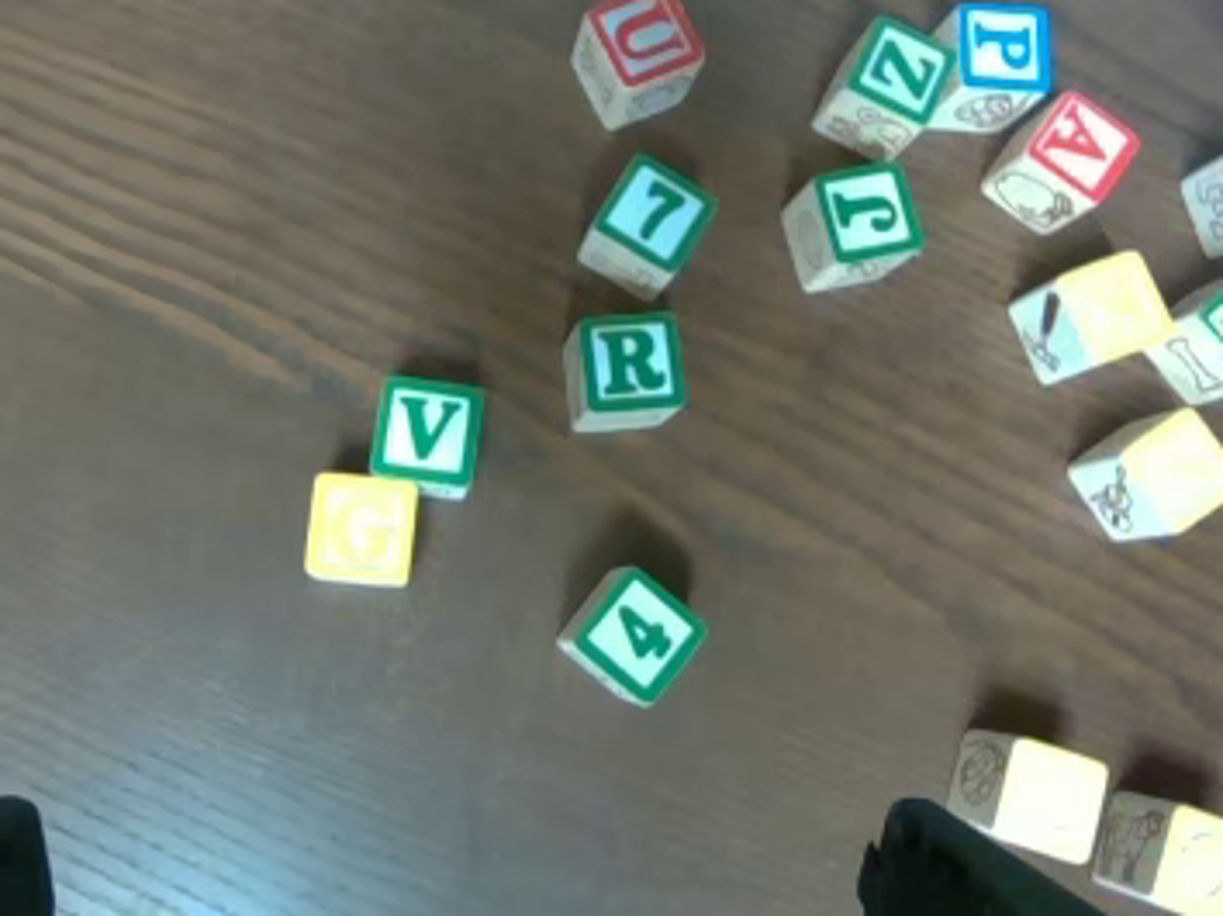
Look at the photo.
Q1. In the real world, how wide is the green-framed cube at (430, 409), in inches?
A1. approx. 1.2in

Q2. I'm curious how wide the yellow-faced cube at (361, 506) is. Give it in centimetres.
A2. approx. 3.0cm

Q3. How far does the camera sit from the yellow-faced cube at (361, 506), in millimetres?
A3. approx. 328mm

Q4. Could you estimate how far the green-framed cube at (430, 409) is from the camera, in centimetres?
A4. approx. 33.4cm

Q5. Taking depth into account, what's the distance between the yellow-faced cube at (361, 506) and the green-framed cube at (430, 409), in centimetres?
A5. approx. 3.5cm

